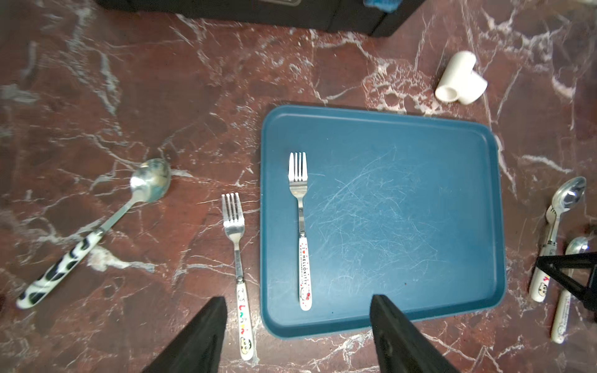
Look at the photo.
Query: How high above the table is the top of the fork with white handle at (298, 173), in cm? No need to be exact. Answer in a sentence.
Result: The top of the fork with white handle at (298, 173) is 2cm above the table.
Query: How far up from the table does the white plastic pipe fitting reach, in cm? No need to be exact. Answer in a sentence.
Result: As it sits, the white plastic pipe fitting is 4cm tall.
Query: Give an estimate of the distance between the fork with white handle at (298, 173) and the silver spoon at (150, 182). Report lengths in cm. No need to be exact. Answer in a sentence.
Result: A straight line from the fork with white handle at (298, 173) to the silver spoon at (150, 182) would be 16cm long.
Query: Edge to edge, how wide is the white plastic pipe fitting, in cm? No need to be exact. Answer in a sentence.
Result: To fit around the white plastic pipe fitting, the fingers should spread 6cm.
